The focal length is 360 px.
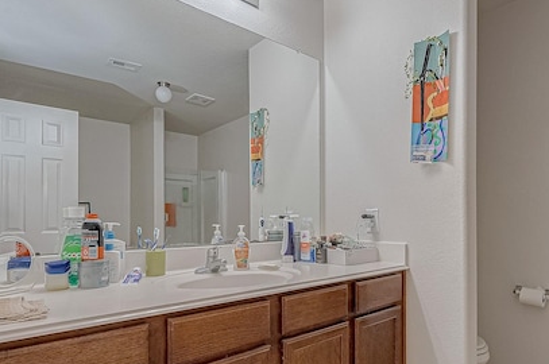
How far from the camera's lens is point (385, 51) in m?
1.94

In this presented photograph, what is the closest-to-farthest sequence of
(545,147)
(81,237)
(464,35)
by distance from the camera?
1. (81,237)
2. (464,35)
3. (545,147)

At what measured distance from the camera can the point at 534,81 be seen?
2.19 metres

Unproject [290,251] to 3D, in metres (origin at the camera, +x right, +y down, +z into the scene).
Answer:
(0.09, 0.38, 1.91)

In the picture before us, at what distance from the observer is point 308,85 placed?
2239 mm

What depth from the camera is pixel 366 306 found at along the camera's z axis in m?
1.50

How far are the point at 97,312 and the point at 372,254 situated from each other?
1.33m

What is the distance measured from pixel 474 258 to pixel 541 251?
876 mm

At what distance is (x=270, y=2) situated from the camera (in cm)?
208

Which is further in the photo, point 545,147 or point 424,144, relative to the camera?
point 545,147

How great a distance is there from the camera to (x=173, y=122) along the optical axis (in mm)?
1759

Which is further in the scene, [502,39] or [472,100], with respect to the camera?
[502,39]

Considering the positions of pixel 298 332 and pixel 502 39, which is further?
pixel 502 39

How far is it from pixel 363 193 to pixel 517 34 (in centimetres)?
148

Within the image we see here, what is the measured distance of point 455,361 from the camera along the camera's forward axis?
59.0 inches

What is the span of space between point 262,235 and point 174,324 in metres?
1.03

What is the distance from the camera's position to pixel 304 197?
85.2 inches

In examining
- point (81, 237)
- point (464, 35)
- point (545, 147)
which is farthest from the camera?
point (545, 147)

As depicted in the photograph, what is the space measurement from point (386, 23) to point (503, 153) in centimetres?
115

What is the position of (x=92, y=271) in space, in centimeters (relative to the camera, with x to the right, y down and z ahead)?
(-61, 31, 122)

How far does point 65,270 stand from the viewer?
1.20 m

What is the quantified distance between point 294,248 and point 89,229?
103 cm

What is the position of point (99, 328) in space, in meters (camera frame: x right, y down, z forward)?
(-0.43, 0.36, 0.88)
